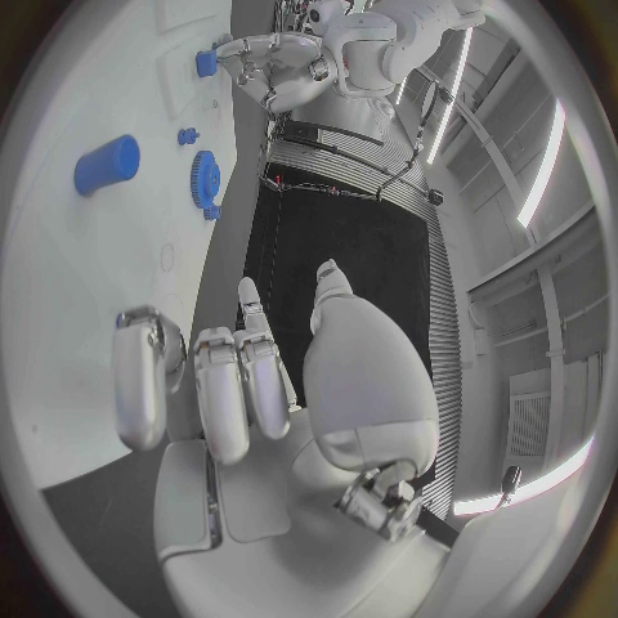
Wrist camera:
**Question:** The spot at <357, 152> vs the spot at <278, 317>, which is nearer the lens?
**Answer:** spot at <278, 317>

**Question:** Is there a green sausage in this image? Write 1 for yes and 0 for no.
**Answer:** 0

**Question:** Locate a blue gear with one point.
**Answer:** <205, 177>

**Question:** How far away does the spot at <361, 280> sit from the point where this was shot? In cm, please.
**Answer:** 103.0

